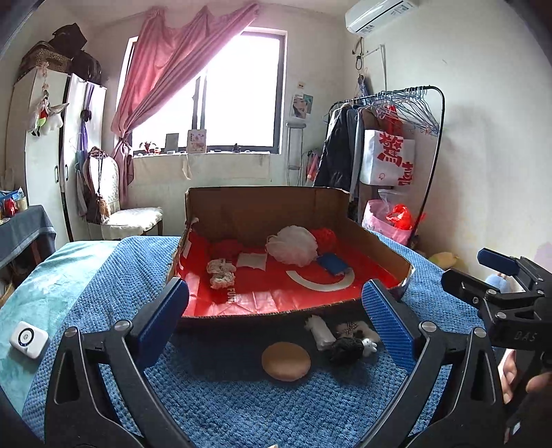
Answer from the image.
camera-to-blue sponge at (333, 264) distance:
40.2 centimetres.
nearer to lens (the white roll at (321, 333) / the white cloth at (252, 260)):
The white roll.
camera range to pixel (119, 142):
159.7 centimetres.
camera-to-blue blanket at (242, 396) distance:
15.6 centimetres.
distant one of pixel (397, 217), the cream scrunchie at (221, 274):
Pixel (397, 217).
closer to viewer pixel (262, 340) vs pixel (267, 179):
Pixel (262, 340).
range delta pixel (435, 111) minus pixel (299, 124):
-104.9 centimetres.
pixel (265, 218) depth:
47.1 centimetres.
